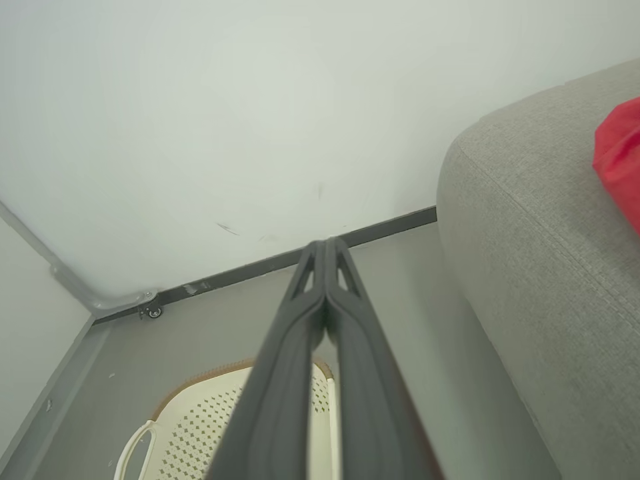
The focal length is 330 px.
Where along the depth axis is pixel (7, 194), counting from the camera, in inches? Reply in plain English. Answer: 32.2 in.
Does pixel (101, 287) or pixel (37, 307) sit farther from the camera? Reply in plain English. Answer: Pixel (101, 287), by depth.
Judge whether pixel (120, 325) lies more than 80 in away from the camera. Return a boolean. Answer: False
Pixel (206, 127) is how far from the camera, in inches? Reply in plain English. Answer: 29.1 in.
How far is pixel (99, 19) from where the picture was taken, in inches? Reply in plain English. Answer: It's about 24.3 in away.
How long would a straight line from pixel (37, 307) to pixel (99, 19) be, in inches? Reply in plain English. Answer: They're about 28.0 in apart.
